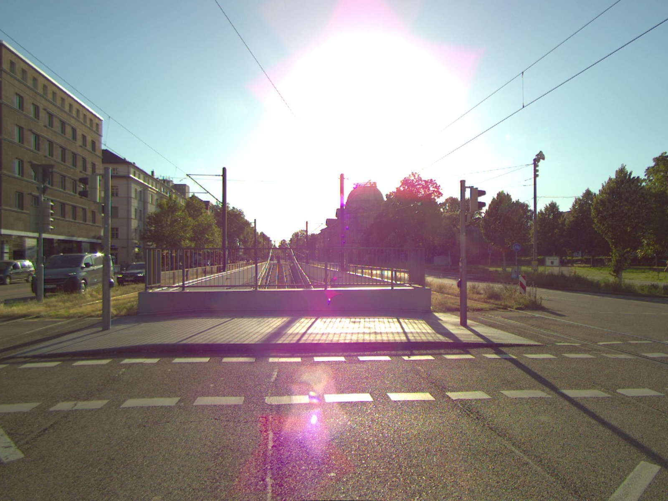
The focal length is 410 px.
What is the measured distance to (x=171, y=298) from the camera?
11.2 m

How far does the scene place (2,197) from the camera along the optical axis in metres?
38.2

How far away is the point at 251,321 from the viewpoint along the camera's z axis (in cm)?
872

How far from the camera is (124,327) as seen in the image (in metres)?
8.13

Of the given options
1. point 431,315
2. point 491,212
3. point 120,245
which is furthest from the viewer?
point 120,245

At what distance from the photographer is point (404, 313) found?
10441 mm

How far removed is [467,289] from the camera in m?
17.8

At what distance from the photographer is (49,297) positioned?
46.8 ft

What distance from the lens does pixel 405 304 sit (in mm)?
12111

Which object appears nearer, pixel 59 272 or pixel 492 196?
pixel 59 272

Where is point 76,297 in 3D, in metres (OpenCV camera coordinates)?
(-9.30, 1.63, 14.96)

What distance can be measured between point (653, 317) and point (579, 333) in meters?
4.13

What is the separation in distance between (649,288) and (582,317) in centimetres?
1481

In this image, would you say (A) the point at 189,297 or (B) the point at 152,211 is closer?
(A) the point at 189,297

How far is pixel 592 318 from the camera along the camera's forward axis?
10.5 metres

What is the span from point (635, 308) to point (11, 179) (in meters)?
48.8

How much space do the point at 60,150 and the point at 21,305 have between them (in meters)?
44.8

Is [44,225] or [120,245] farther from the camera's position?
[120,245]

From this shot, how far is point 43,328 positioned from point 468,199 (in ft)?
31.8

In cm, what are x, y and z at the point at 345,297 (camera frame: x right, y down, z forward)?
(34, 130, 1188)

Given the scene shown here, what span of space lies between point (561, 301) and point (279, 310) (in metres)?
10.4

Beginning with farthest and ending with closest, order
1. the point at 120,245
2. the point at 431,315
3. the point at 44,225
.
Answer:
1. the point at 120,245
2. the point at 44,225
3. the point at 431,315

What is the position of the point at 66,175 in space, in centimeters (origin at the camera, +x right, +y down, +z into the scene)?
(-3169, -858, 4932)
